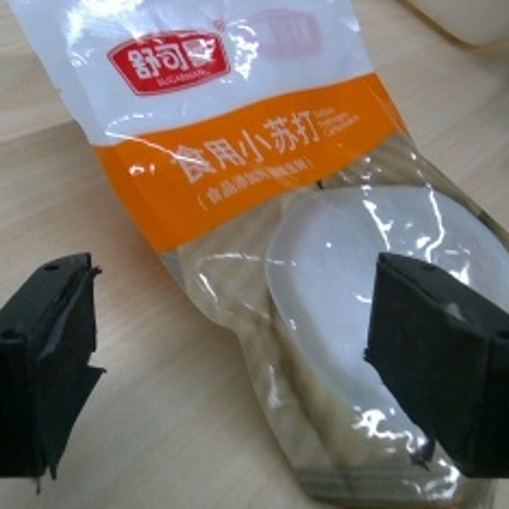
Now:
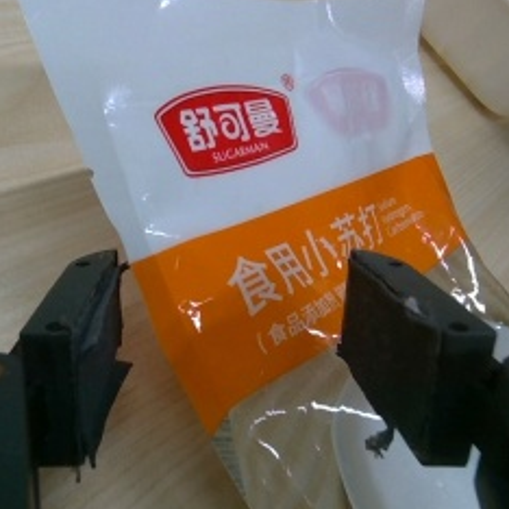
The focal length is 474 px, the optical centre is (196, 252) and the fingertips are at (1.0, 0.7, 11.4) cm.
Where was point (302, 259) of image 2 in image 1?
[238, 149]
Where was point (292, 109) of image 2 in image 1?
[224, 44]
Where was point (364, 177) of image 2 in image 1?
[297, 91]
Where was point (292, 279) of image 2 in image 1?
[226, 160]
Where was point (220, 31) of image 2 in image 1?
out of view
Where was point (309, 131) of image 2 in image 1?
[241, 59]
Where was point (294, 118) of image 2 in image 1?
[226, 50]
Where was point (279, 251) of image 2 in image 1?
[217, 144]
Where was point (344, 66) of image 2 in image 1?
[271, 8]
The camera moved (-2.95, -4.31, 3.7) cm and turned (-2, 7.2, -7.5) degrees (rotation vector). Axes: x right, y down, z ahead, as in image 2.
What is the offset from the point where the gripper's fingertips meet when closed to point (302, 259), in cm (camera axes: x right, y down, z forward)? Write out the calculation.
Match in image 1: (238, 149)
Lens distortion: small
Without the rotation = (238, 149) rotated by (2, -7.2, 7.5) degrees = (193, 135)
Shift in y = 135 - 259 = -124 px
Pixels from centre = 135 - 252 = -117 px
Depth = (focal length · move down - pixels from centre · move ahead) / shift = (474 · (-4.31) - (-117) · 3.7) / (-124) = (-2042.94 - (-432.9)) / (-124) = -1610.04 / (-124) = 13.0 cm
Right of the camera = (x - centre x) · depth / focal length = (302 - 196) · 13.0 / 474 = 2.9 cm
Down from the camera = (y - centre y) · depth / focal length = (259 - 252) · 13.0 / 474 = 0.2 cm
From the fingertips = (right, down, depth) - fingertips = (2.9, 0.2, 13.0) - (1.0, 0.7, 11.4) = (1.9, -0.5, 1.6) cm
Would closing now pinch that exact spot? no
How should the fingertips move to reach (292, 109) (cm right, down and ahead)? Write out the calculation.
Match in image 1: (224, 44)
Lens distortion: small
Without the rotation = (224, 44) rotated by (2, -7.2, 7.5) degrees = (193, 26)
Shift in x = 193 - 292 = -99 px
Pixels from centre = 193 - 196 = -3 px
Depth = (focal length · move right - pixels from centre · move ahead) / shift = (474 · (-2.95) - (-3) · 3.7) / (-99) = (-1398.3 - (-11.1)) / (-99) = -1387.2 / (-99) = 14.0 cm
Right of the camera = (x - centre x) · depth / focal length = (292 - 196) · 14.0 / 474 = 2.8 cm
Down from the camera = (y - centre y) · depth / focal length = (109 - 252) · 14.0 / 474 = -4.2 cm
From the fingertips = (right, down, depth) - fingertips = (2.8, -4.2, 14.0) - (1.0, 0.7, 11.4) = (1.8, -4.9, 2.6) cm
Would closing now pinch that exact spot? no
